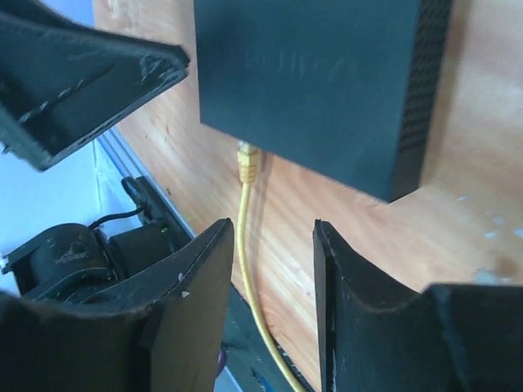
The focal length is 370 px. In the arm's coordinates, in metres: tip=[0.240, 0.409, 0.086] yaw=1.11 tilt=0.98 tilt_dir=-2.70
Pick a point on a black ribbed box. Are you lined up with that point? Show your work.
Black ribbed box: pixel (321, 49)
Going straight down, the gripper lands at: (373, 189)
Offset right in the image ≈ -0.014 m
Offset up in the image ≈ 0.068 m
Image right, in the arm's axes = (cos(yaw), sin(yaw)) = (cos(1.11), sin(1.11)) = (0.445, 0.896)
Image up, in the arm's axes = (-sin(yaw), cos(yaw)) = (-0.896, 0.445)
Move = offset right × image right + offset up × image up = -0.014 × (0.445, 0.896) + 0.068 × (-0.896, 0.445) = (-0.067, 0.018) m
New position = tip + move = (0.240, 0.409) + (-0.067, 0.018) = (0.173, 0.427) m
Length of the move = √((-0.067)² + 0.018²) = 0.069 m
Lined up (within 0.02 m)? 0.069 ≥ 0.02, so no
